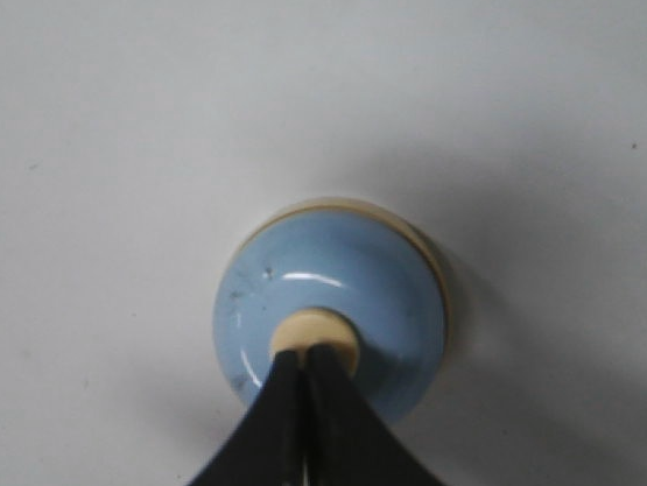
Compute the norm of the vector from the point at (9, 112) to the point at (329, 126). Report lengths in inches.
3.4in.
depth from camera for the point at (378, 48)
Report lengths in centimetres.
14.4cm.
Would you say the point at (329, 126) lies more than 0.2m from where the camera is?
No.
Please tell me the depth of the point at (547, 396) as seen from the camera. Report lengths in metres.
0.153m.
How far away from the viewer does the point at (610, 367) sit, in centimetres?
15.1cm.
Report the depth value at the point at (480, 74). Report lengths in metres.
0.143m.
